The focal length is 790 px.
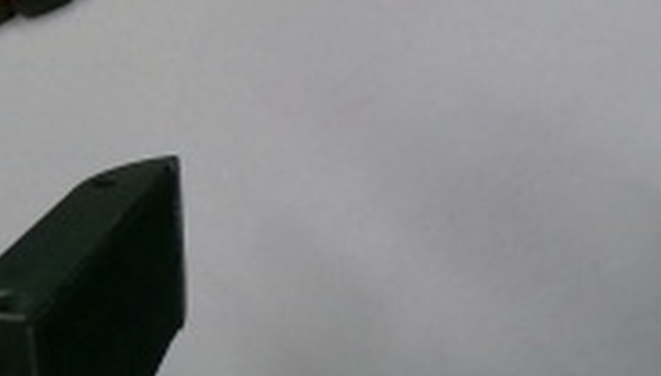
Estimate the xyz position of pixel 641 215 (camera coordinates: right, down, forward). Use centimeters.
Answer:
(5.9, 0.5, 14.5)

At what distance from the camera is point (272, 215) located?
0.162 m

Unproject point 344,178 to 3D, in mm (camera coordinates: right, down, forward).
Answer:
(3, -2, 164)

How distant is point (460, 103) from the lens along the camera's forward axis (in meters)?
0.171

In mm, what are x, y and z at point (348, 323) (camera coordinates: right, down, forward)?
(4, 24, 144)

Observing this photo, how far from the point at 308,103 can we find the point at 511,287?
0.214 feet

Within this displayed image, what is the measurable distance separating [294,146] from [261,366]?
0.051 m

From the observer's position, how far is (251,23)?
0.200 meters

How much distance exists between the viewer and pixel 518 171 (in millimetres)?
157

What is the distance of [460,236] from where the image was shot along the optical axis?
0.492ft

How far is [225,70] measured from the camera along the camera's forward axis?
0.628ft

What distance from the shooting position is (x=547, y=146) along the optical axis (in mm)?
159

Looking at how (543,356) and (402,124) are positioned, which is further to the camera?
(402,124)

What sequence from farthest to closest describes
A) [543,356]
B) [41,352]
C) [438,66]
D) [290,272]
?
[438,66], [290,272], [543,356], [41,352]

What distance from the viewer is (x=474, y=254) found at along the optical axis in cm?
14.7

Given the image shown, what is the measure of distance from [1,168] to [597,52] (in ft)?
0.456

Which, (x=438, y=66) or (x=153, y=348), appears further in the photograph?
(x=438, y=66)

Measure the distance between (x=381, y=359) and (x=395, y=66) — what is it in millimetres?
72

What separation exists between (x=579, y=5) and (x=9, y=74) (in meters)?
0.145

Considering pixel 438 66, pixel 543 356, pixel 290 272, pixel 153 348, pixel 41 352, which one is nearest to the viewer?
pixel 41 352

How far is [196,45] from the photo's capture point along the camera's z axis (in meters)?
0.200

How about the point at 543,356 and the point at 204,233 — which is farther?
the point at 204,233

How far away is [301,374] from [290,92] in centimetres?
6.9
